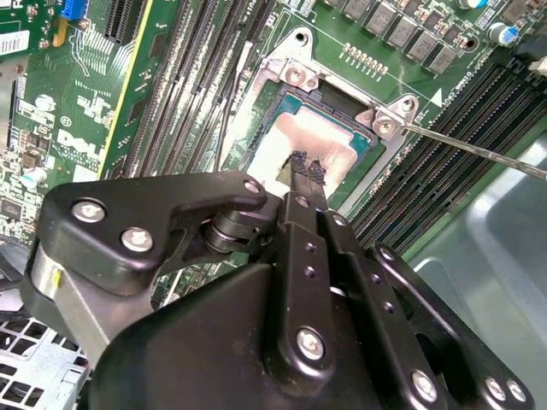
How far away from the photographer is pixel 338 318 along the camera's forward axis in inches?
3.26

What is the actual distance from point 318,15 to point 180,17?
55 millimetres

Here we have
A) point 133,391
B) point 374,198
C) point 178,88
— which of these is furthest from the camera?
point 374,198

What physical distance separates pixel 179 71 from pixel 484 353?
149mm

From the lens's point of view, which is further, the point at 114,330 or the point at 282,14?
the point at 282,14

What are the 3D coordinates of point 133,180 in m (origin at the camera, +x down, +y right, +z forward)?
(-0.006, -0.035, 0.086)

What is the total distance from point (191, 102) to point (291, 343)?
125 mm

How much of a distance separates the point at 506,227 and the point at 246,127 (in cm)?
13.1

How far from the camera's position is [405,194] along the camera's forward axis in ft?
0.563

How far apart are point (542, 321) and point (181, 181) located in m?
0.139

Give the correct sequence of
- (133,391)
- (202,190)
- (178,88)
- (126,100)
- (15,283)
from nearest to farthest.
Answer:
1. (133,391)
2. (202,190)
3. (126,100)
4. (178,88)
5. (15,283)

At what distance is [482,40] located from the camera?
136 mm

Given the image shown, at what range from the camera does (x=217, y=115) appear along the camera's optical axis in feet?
0.517

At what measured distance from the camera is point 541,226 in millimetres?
143

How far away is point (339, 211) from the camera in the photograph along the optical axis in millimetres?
183

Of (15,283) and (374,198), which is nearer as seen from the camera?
(374,198)

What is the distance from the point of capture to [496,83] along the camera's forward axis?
14.5cm

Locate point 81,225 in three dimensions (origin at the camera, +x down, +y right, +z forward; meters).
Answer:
(0.004, -0.037, 0.066)

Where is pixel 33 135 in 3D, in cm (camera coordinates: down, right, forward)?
(-3.4, -12.0, 16.9)

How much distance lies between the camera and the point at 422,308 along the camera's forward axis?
0.101 meters

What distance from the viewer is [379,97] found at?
151 millimetres

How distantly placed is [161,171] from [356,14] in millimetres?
115
